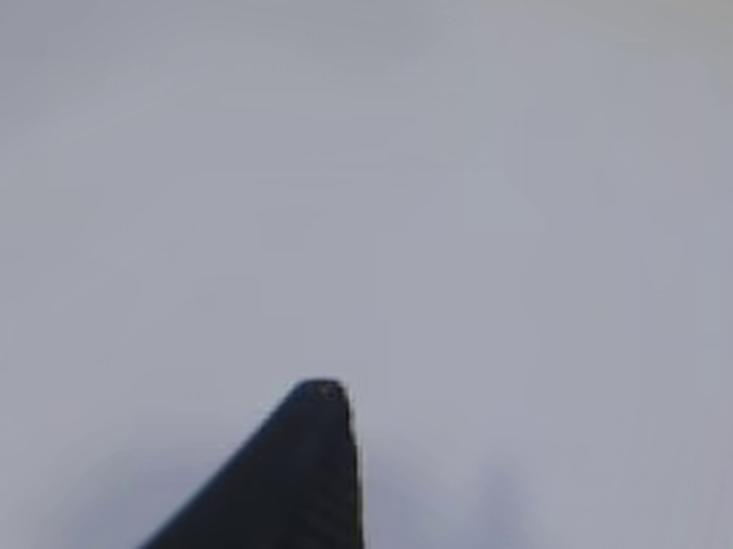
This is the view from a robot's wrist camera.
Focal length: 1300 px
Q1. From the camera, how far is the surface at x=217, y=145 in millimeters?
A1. Maybe 399 mm.

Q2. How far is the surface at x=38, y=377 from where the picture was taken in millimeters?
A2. About 363 mm.

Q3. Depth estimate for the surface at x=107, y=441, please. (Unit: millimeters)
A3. Depth: 354 mm.

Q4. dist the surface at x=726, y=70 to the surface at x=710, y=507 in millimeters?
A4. Roughly 149 mm.

